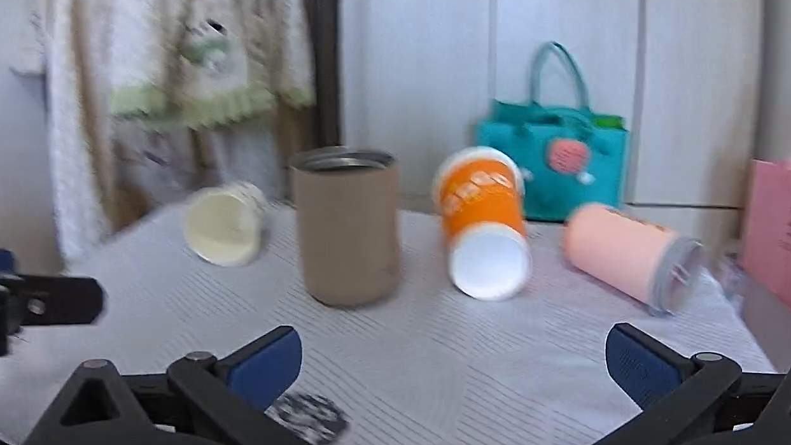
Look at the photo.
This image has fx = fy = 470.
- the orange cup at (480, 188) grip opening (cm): 6
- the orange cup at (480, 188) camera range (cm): 39
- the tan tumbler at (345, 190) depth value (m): 0.30
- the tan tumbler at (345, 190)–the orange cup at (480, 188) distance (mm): 126
